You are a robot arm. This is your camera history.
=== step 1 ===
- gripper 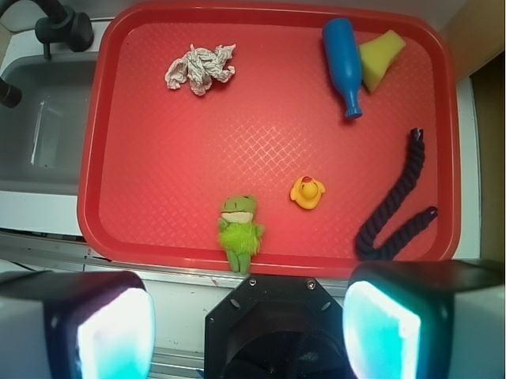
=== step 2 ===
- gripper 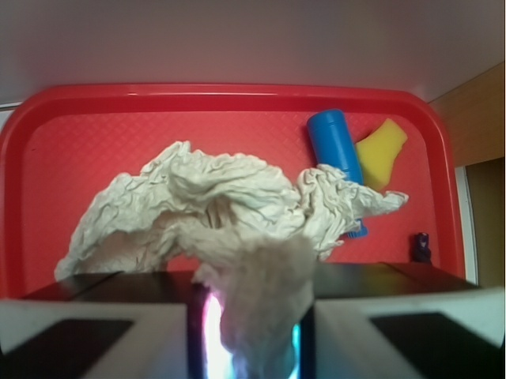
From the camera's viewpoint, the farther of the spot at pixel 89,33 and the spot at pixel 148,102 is the spot at pixel 148,102.
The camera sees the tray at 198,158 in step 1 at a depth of 293 millimeters.
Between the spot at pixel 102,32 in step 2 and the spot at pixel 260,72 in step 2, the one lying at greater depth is the spot at pixel 260,72 in step 2.
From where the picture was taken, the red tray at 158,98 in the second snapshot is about 215 millimeters away.
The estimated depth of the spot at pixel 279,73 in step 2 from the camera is 214 millimeters.
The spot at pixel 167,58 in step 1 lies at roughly 306 millimeters from the camera.
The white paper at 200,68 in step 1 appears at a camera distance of 275 millimeters.
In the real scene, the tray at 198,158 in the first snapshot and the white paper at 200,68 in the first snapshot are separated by 96 millimeters, point to point.
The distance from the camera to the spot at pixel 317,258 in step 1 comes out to 277 millimeters.
